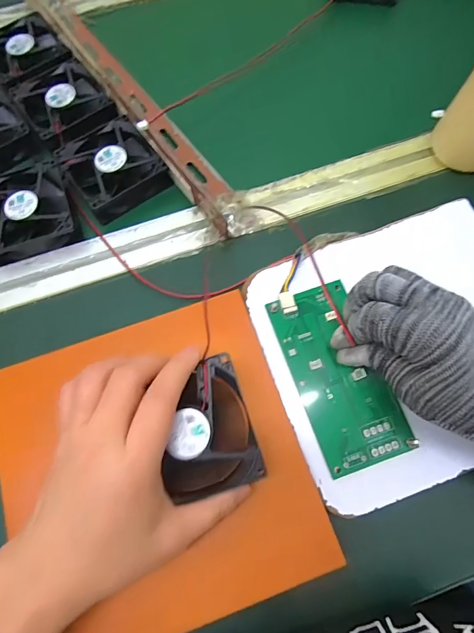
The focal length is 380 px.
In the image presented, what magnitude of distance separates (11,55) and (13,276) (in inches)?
9.68

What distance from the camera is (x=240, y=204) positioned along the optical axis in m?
0.35

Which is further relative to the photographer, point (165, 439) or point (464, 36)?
point (464, 36)

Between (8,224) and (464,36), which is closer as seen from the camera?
(8,224)

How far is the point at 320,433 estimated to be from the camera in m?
0.27

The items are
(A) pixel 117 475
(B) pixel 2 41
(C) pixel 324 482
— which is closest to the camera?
(A) pixel 117 475

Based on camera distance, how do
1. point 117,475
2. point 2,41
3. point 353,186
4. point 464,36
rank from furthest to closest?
point 464,36, point 2,41, point 353,186, point 117,475

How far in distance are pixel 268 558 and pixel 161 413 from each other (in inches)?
4.48

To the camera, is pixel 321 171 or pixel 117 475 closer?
pixel 117 475

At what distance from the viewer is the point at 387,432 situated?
0.27 m

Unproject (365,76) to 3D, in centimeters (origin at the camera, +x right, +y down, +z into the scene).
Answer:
(18.2, -33.9, 54.4)

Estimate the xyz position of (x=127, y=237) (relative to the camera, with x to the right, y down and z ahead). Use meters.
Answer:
(-0.099, -0.071, 0.350)

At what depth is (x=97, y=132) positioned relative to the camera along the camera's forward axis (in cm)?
36.9

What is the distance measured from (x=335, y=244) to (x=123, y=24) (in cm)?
39.2

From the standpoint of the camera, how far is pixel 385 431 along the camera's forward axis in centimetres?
27.2

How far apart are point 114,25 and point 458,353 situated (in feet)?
1.71

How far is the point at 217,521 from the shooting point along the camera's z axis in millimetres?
232

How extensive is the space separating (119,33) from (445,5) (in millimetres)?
420

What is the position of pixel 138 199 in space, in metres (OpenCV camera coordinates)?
(-0.094, -0.111, 0.367)

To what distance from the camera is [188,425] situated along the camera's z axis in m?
0.24

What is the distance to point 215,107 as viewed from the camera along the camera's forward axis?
0.50 metres

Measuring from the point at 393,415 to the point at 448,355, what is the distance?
0.274ft

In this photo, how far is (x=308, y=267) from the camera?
1.029 feet
